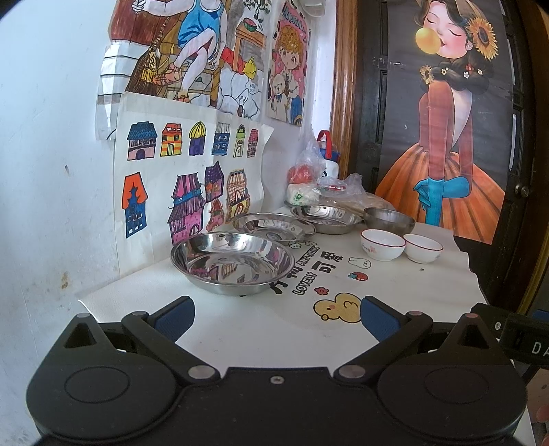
Q1. For pixel (260,115) and pixel (353,201), whose distance to the camera is larger?
A1. Pixel (353,201) sits farther back.

Q2. Compare the depth of pixel (365,39) and pixel (290,96). Which is farther?
A2. Probably pixel (365,39).

Q3. whats closer to the camera pixel (142,176) or pixel (448,225)
A3. Pixel (142,176) is nearer.

Q4. So how far is pixel (260,115) from pixel (142,176)? No need to be exact.
A4. The distance is about 332mm.

Q5. What depth would a depth sensor at the camera report for pixel (482,284)? No need to be exact.
A5. Close to 925mm.

